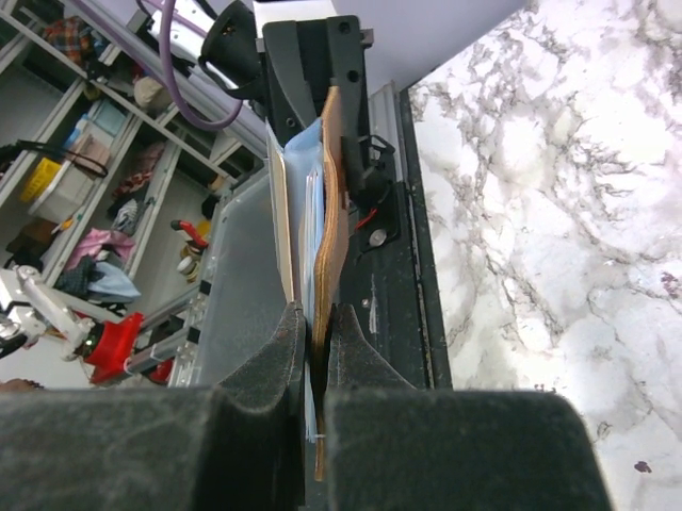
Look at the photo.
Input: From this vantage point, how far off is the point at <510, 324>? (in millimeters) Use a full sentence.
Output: From the viewpoint of this photo, the point at <510, 324> is 418 millimeters away.
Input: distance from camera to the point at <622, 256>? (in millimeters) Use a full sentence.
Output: Looking through the camera, the point at <622, 256> is about 376 millimeters away.
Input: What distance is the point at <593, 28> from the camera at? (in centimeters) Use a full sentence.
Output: In this image, the depth of the point at <593, 28> is roughly 53.1 centimeters.
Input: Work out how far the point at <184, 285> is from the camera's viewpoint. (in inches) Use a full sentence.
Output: The camera sees the point at <184, 285> at a depth of 101.9 inches.
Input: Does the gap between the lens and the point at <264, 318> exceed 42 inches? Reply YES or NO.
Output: NO.
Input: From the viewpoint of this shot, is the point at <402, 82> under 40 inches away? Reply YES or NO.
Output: YES.
